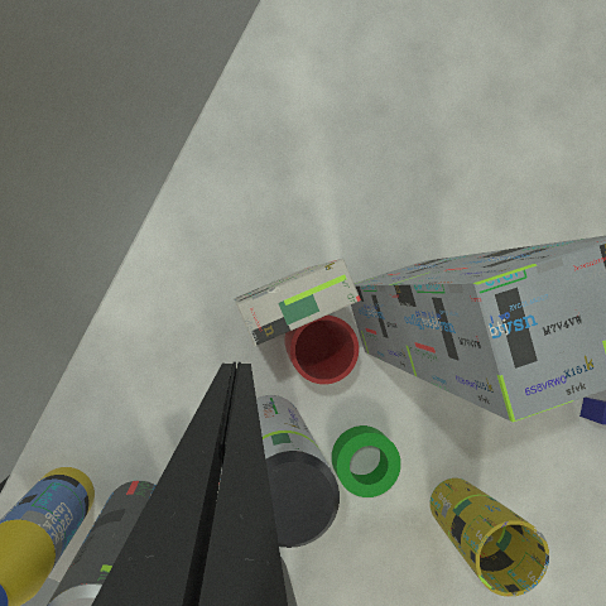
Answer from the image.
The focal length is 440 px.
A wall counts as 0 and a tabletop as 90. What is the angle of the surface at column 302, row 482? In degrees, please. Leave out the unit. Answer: 90
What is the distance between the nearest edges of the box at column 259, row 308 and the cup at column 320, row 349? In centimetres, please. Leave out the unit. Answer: 0.7
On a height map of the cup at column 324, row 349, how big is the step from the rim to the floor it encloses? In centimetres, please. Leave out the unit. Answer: 5.5
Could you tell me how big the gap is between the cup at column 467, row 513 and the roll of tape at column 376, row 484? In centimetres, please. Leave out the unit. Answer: 4.3
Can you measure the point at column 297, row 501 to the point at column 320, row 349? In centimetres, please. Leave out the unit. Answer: 15.1
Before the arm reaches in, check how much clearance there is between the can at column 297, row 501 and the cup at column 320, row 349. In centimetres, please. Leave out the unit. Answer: 2.7
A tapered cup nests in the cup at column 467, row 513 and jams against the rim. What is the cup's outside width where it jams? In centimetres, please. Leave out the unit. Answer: 4.8
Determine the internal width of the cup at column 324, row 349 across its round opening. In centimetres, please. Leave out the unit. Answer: 4.2
